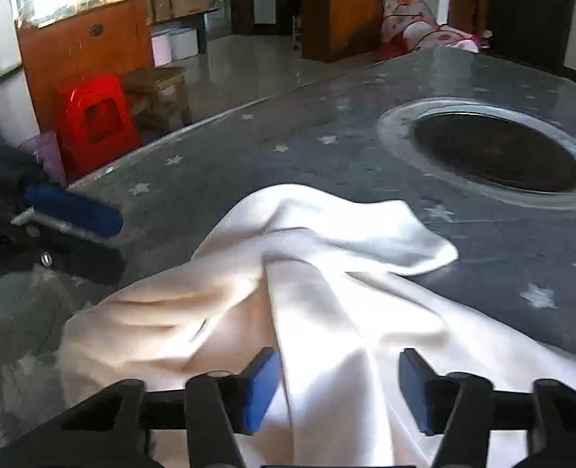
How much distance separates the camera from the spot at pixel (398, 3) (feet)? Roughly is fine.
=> Maybe 11 ft.
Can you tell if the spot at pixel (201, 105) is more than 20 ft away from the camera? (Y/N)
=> N
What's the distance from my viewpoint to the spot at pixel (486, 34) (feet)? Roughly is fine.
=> 11 ft, roughly.
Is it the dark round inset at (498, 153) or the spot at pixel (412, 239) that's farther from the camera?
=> That would be the dark round inset at (498, 153).
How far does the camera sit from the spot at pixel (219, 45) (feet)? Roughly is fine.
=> Approximately 14 ft.
